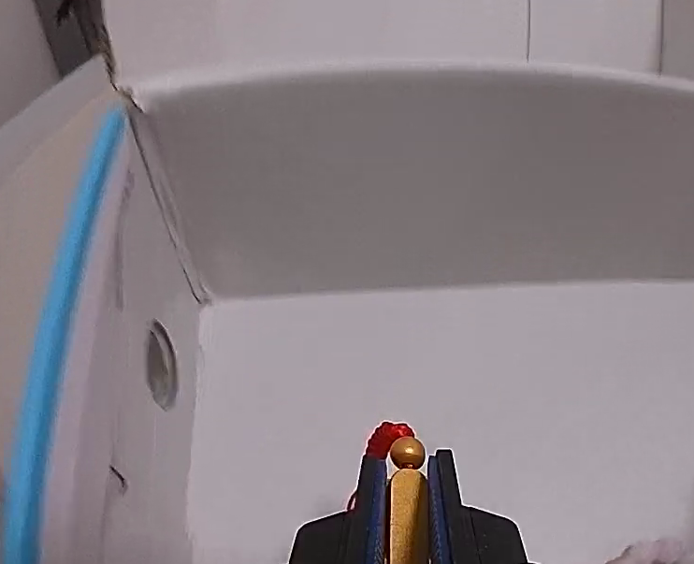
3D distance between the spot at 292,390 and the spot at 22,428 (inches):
5.6
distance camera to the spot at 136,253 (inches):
7.4
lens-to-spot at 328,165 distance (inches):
8.3
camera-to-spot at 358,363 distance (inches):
9.8
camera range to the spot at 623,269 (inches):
10.5
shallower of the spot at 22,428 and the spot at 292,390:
spot at 22,428
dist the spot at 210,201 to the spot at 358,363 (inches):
3.7
